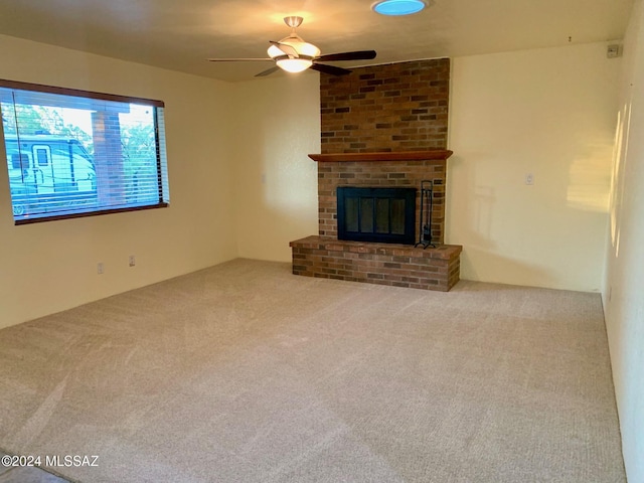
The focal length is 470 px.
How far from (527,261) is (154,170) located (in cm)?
413

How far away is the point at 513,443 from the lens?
7.16 feet

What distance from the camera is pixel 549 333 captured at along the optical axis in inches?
138

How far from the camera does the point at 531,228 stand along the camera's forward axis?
15.6 feet

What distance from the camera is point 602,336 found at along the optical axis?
342 centimetres

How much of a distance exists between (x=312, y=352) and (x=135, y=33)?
9.39 ft

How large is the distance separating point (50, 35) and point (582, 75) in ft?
15.2

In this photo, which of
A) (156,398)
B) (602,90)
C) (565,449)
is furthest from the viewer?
(602,90)

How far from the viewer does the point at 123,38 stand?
12.7 feet

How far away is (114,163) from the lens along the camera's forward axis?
4.70 meters

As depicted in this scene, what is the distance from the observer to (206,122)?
19.0 ft

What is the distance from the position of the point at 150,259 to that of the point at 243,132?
212 centimetres

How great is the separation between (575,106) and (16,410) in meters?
4.99

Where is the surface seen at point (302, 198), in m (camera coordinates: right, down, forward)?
(-0.25, -0.55, 5.94)

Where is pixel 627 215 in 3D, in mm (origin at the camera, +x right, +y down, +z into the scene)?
(1783, -150, 2721)

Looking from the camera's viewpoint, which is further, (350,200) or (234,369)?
(350,200)

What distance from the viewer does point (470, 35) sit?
3.94 meters

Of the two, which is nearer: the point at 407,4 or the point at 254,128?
the point at 407,4

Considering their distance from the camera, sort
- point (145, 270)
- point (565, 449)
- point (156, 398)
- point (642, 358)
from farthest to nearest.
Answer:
1. point (145, 270)
2. point (156, 398)
3. point (565, 449)
4. point (642, 358)

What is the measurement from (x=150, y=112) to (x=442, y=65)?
124 inches

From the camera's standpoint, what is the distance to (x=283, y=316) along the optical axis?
3.98 meters

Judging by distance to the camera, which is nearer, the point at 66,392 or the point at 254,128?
the point at 66,392

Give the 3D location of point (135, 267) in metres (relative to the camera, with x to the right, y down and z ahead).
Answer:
(-2.00, 0.27, 4.99)
